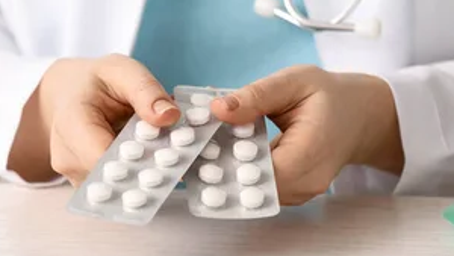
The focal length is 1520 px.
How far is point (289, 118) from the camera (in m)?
0.803
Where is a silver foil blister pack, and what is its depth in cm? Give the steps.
Pixel: (144, 167)
Opposite edges: (82, 214), (209, 112)
Span in the image = sqrt((209 - 82)**2 + (214 - 112)**2) = 163 px
Real span ~ 7.9 cm
Depth = focal length * real span / span in the image = 1520 * 7.9 / 163 = 73.7 cm
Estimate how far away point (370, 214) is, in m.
0.795
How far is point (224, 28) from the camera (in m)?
0.965
